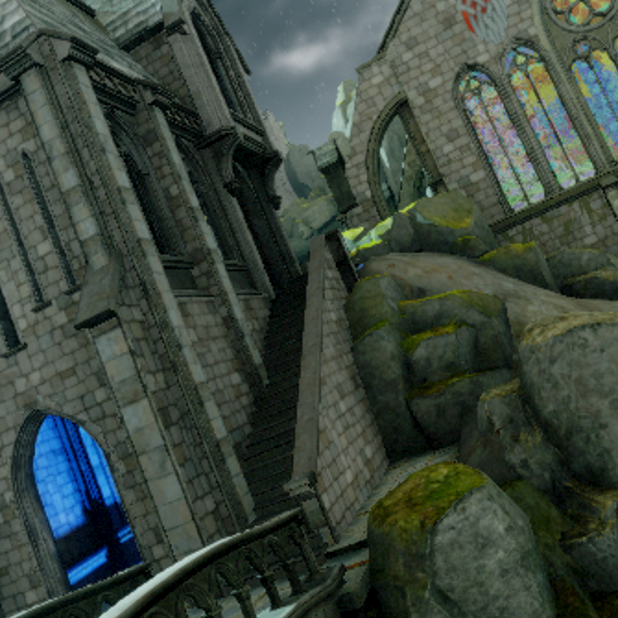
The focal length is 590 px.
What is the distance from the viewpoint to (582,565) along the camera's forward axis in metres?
9.53

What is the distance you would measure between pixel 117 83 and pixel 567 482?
47.3ft

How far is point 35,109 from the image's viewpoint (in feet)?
43.9

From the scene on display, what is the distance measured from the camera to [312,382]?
44.8ft

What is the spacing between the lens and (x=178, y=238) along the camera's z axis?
53.5 feet

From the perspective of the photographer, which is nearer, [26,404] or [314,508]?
[314,508]

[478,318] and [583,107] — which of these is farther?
[583,107]

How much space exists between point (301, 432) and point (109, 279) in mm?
5126

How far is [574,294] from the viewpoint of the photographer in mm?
21018

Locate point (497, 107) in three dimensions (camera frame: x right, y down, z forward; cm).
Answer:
(1925, -2055, 5850)

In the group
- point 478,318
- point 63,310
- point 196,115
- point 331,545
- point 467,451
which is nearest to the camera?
point 331,545

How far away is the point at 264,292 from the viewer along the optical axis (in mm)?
19439

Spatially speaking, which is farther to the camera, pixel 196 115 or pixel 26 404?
pixel 196 115

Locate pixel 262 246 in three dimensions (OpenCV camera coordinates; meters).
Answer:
(-1.75, -2.49, 23.13)

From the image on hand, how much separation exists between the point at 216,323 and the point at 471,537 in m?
8.94

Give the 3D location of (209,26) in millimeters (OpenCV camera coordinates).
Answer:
(-3854, -11085, 22981)

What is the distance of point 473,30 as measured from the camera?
25268mm

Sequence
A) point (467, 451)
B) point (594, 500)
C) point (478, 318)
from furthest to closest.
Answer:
point (478, 318) > point (467, 451) > point (594, 500)

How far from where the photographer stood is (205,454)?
1260 cm

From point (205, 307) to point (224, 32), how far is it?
13.9 metres

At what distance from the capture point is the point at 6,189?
1438 cm

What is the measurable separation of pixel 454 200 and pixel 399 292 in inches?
299

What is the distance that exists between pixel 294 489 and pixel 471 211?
52.2 feet
